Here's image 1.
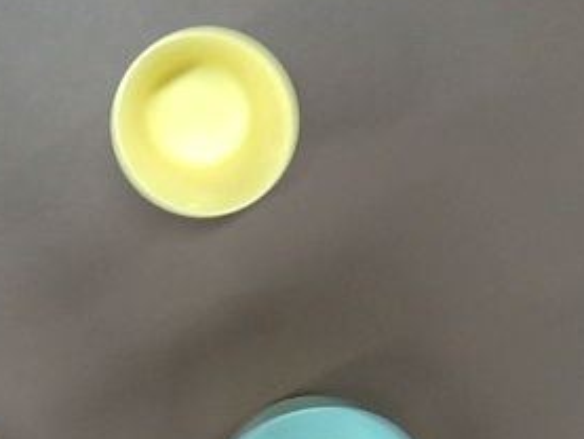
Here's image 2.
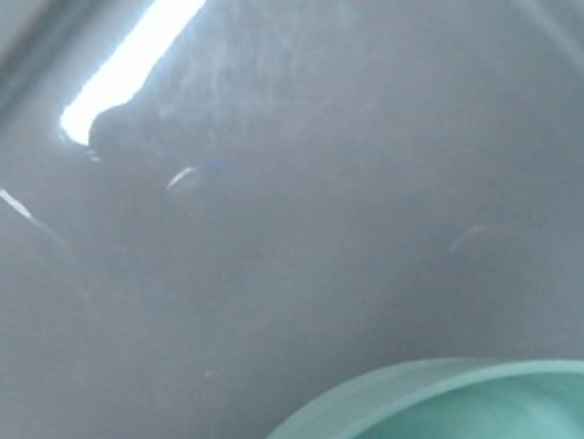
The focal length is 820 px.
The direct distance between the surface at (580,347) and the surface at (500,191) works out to 0.048 meters.
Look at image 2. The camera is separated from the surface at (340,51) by 0.204 meters.
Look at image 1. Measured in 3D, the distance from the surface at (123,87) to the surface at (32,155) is 0.066 meters.
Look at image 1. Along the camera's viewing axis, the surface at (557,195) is 0.470 meters out.
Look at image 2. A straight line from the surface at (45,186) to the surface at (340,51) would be 0.080 meters long.
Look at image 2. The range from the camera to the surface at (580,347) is 0.218 meters.
